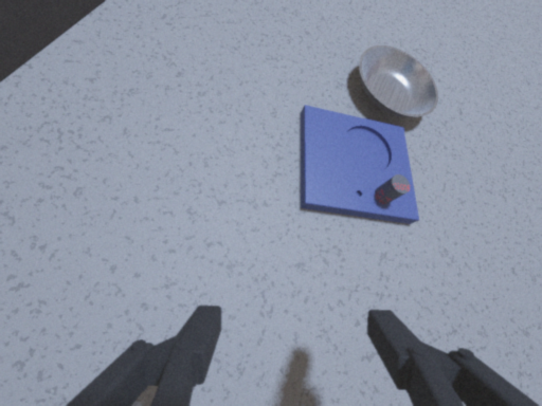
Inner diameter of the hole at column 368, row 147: 1.9 inches
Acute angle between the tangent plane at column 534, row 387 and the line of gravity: 90°
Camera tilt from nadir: 27°
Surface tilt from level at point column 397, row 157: 1°
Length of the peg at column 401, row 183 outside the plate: 0.9 inches
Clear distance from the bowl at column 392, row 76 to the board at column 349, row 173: 0.4 inches
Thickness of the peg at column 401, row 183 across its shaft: 0.6 inches
